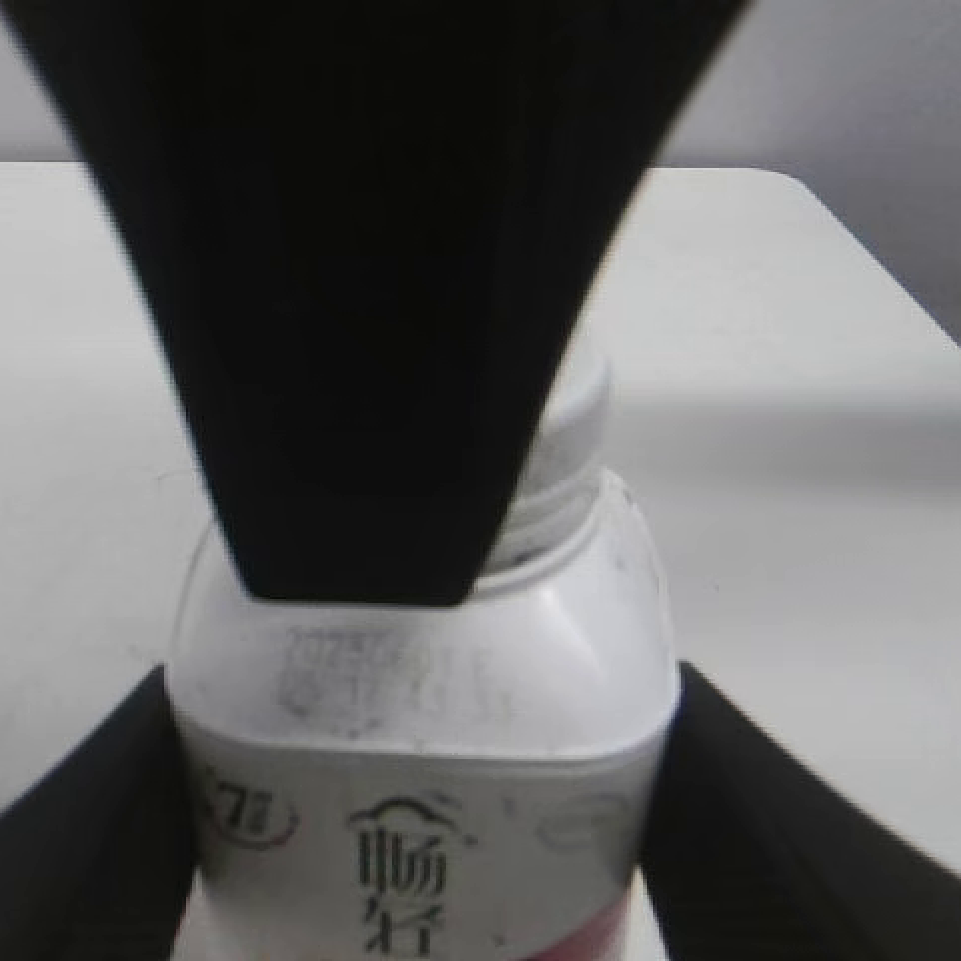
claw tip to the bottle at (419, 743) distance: 25 mm
